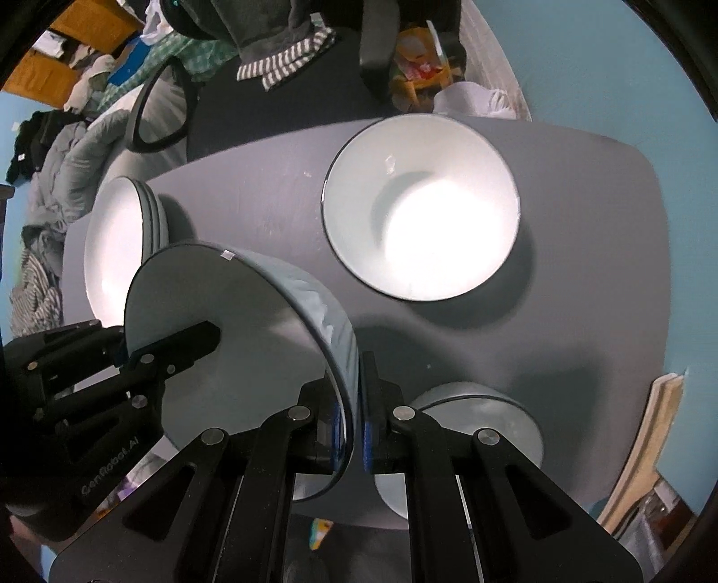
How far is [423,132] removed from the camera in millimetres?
139

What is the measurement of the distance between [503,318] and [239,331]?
0.168 metres

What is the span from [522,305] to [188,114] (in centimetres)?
76.0

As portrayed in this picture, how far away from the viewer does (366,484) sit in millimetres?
193

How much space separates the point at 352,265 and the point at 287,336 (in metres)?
0.048

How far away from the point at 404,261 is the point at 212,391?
142mm

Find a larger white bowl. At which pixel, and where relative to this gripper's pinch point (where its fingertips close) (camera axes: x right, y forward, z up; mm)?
(422, 206), offset (49, 48, 92)

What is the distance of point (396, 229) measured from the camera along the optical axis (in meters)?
0.182

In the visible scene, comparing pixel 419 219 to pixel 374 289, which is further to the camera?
pixel 419 219

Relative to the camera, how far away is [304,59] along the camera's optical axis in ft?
1.350

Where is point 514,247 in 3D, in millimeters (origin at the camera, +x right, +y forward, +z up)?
(116, 166, 29)

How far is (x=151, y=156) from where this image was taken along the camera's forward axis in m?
0.711

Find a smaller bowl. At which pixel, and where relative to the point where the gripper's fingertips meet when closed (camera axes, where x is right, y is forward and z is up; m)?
[475, 412], offset (0.067, -0.004, -0.029)

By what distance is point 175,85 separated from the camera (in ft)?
2.445

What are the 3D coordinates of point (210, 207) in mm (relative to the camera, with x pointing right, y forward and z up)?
(-127, 226, 75)

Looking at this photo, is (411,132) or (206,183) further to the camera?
(206,183)

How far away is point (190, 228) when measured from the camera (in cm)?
23.2

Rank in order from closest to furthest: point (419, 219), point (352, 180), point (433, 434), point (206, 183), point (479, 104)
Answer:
1. point (433, 434)
2. point (352, 180)
3. point (419, 219)
4. point (206, 183)
5. point (479, 104)

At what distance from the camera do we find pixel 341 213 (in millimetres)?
151
